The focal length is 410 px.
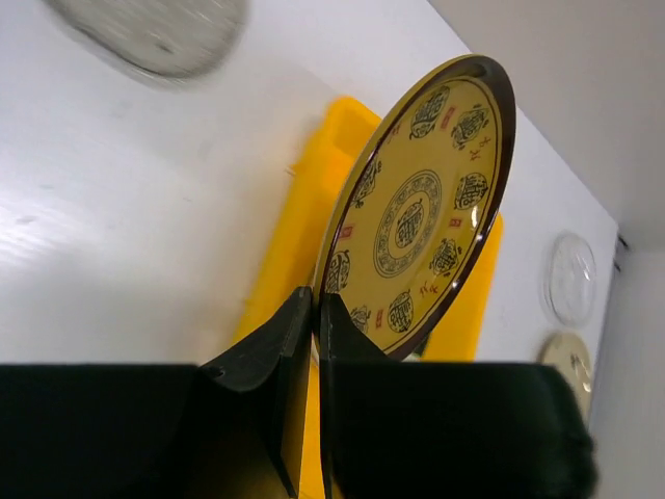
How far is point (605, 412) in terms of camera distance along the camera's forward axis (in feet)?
2.445

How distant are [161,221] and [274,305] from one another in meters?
0.108

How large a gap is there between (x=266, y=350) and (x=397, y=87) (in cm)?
42.8

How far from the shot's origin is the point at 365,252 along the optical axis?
0.177m

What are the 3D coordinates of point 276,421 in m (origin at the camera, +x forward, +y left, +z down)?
(0.064, 0.009, 0.027)

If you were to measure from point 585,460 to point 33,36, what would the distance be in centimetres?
35.8

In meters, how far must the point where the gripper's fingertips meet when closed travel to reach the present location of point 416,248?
0.079

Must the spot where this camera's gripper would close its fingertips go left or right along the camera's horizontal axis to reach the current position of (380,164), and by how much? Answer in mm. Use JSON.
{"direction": "right", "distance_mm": 25}

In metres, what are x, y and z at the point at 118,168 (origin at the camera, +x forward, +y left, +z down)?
(0.293, 0.154, -0.061)

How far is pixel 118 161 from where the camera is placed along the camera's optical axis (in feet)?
0.962

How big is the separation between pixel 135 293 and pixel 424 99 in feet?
0.800

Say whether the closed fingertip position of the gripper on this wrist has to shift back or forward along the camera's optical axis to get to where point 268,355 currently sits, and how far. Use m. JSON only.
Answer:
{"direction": "back", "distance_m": 0.063}

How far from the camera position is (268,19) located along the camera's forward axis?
0.366 m

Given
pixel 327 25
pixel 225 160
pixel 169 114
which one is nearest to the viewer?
pixel 169 114

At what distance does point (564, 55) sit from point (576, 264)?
33.0 cm

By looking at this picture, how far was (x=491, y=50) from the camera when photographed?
52.2 cm

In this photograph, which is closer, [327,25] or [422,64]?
[327,25]

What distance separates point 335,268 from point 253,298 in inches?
7.85

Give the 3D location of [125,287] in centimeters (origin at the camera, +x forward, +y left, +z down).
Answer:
(29.3, 15.0, 2.5)

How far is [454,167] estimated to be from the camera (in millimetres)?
201

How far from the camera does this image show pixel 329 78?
0.402 m

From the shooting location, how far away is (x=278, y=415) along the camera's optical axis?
67 mm

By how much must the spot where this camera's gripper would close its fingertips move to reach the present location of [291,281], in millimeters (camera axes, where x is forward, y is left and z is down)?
(216, 31, 8)

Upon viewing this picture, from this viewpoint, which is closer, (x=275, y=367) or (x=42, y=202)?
(x=275, y=367)

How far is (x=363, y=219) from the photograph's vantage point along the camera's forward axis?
0.544ft

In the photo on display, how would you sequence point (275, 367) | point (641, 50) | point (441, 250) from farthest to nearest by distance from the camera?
point (641, 50) > point (441, 250) > point (275, 367)

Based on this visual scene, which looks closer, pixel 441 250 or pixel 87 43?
pixel 441 250
